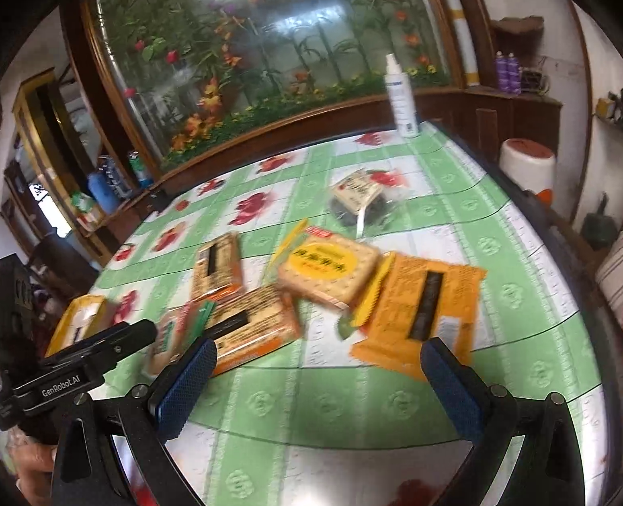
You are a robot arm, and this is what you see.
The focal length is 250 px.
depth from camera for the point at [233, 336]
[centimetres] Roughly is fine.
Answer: About 18 cm.
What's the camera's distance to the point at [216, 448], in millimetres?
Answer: About 130 mm.
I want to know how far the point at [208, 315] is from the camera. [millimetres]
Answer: About 193 mm.
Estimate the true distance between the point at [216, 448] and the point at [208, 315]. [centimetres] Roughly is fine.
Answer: About 11 cm.
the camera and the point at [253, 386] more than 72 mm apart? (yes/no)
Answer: Yes.
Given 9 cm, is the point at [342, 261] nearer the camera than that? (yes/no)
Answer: No.
